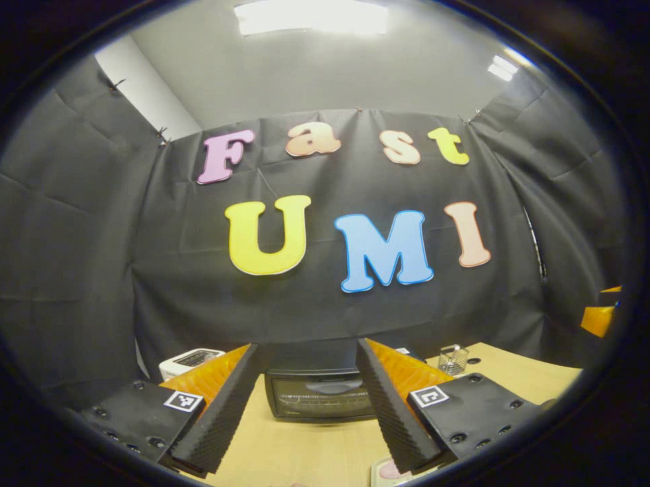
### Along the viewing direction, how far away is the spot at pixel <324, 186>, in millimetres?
886 millimetres

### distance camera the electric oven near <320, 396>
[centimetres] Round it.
36 centimetres

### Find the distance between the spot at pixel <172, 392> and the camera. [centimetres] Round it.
6 centimetres

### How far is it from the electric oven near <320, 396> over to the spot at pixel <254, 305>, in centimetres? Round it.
47 centimetres

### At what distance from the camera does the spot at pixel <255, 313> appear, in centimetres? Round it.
73 centimetres

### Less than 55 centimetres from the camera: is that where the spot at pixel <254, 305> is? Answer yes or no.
no

